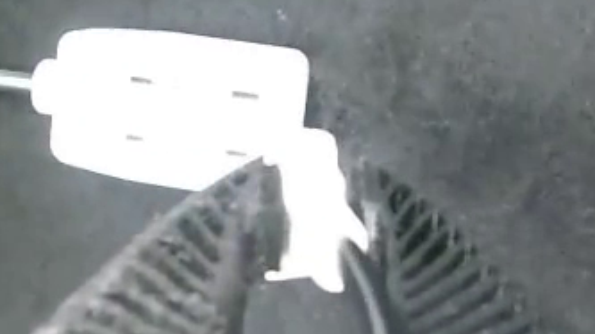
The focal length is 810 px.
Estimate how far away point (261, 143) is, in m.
0.16
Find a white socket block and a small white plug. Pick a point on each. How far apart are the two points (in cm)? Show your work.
White socket block: pixel (177, 111), depth ≈ 15.9 cm
Small white plug: pixel (315, 231), depth ≈ 12.2 cm
Offset across the image ≈ 3.4 cm
Depth offset = 15.9 - 12.2 = 3.7 cm
Total distance = √(offset across the image² + depth offset²) = √(3.4² + 3.7²) = 5.0 cm
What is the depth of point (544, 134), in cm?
17.4
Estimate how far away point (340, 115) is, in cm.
17.6
